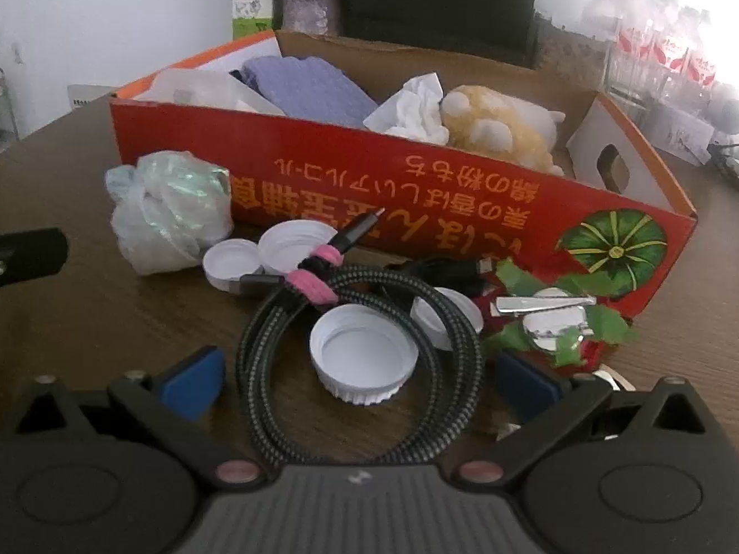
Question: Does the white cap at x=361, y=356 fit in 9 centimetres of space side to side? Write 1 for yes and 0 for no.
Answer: 1

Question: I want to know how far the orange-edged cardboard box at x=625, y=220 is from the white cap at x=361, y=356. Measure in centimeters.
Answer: They're about 13 centimetres apart.

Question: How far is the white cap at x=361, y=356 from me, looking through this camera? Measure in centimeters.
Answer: 15 centimetres, roughly.

